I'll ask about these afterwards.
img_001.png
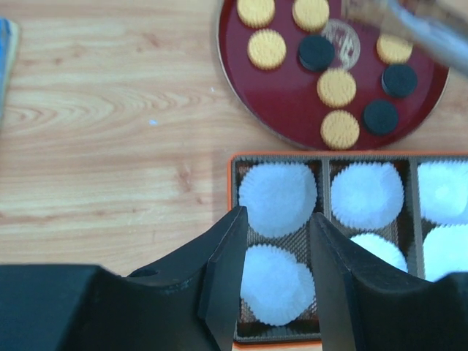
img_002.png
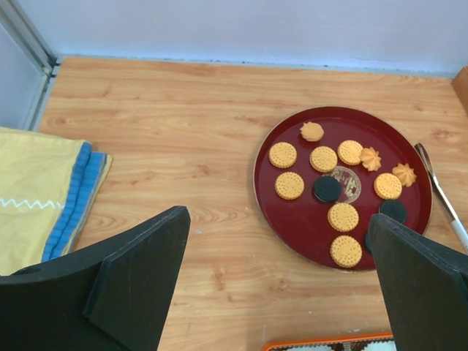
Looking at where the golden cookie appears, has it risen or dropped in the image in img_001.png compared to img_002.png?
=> Risen
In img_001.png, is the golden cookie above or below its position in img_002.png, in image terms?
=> Above
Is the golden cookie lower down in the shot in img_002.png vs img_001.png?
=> Yes
